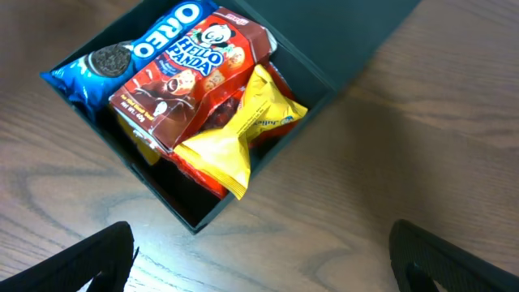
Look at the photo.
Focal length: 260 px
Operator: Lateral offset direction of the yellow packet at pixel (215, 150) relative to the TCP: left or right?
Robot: Left.
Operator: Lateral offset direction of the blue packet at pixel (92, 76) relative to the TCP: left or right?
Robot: Left.
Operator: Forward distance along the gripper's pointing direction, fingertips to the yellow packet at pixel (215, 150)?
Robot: 11.3 cm.
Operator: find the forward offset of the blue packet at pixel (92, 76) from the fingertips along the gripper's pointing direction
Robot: 15.2 cm.
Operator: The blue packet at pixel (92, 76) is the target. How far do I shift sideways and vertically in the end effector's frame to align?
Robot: Left by 14.0 cm / up by 3.2 cm.
